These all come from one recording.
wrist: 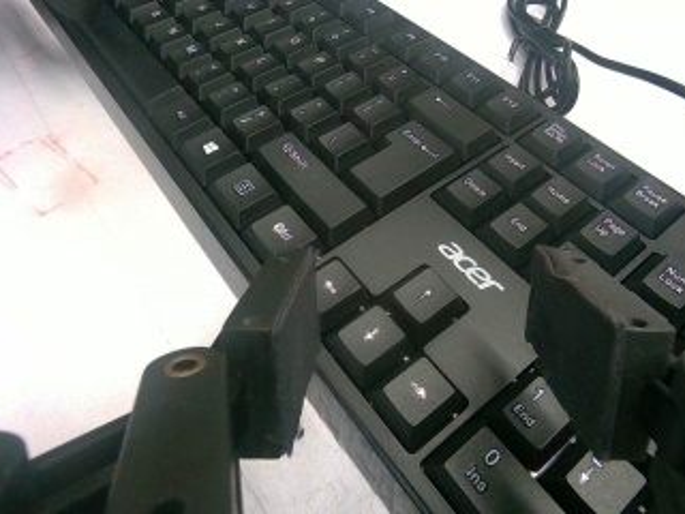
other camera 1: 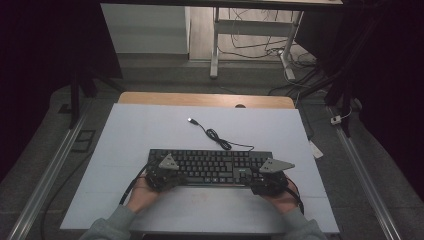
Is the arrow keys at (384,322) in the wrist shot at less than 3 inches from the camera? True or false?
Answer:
False.
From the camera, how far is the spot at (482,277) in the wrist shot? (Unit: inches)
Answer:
5.2
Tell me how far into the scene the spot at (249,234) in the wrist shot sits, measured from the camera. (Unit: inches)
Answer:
5.7
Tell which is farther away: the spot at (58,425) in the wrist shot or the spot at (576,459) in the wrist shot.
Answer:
spot at (58,425) in the wrist shot
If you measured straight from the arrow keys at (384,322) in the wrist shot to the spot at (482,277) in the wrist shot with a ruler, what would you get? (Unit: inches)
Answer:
1.3
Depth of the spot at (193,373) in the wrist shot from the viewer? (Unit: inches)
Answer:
2.6
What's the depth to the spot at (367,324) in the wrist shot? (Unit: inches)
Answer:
4.9
